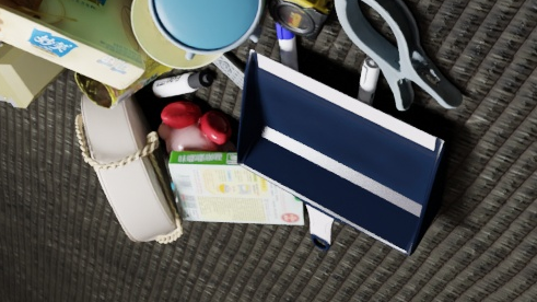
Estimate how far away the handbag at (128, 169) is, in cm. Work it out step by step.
Edges: (122, 99), (162, 243)
Actual size ≈ 20.8 cm
Size in the image = √((162 − 122)² + (243 − 99)²) = 149 px
Focal length ≈ 1000 px
Depth = focal length × actual size ÷ size in the image = 1000 × 20.8 ÷ 149 = 139.6 cm
